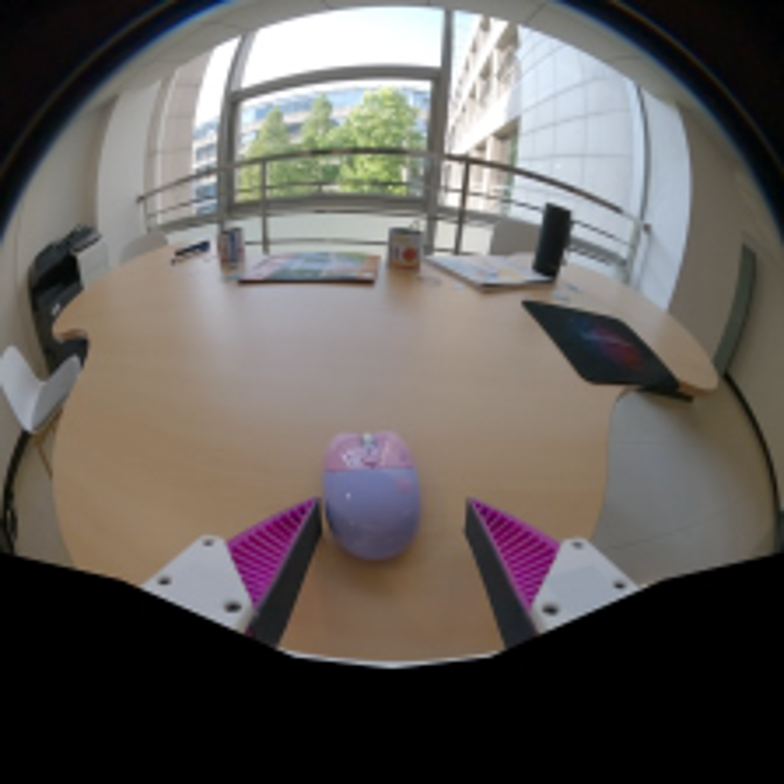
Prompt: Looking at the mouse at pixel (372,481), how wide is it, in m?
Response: 0.054

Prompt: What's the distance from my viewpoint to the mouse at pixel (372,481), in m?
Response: 0.177

